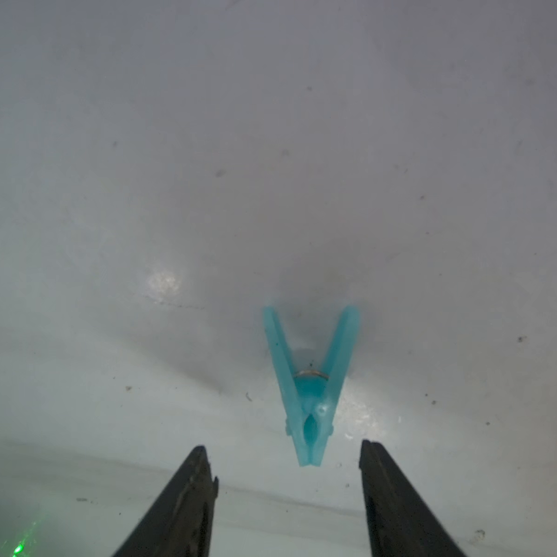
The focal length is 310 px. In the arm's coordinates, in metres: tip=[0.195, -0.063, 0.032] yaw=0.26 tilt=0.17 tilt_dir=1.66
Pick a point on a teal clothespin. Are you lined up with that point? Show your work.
Teal clothespin: pixel (308, 387)
Where the gripper would land: (273, 403)
Gap right in the picture ≈ 0.012 m
Gap up in the picture ≈ 0.009 m
Picture right, in the arm's axes = (cos(yaw), sin(yaw)) = (cos(0.26), sin(0.26)) = (0.966, 0.257)
Picture up, in the arm's axes = (-sin(yaw), cos(yaw)) = (-0.257, 0.966)
Move = gap right * picture right + gap up * picture up = 0.012 * (0.966, 0.257) + 0.009 * (-0.257, 0.966) = (0.009, 0.012) m
New position = tip + move = (0.195, -0.063) + (0.009, 0.012) = (0.204, -0.051) m
Distance to move = sqrt(0.009^2 + 0.012^2) = 0.015 m
Lined up (within 0.02 m)? 0.015 < 0.02, so yes
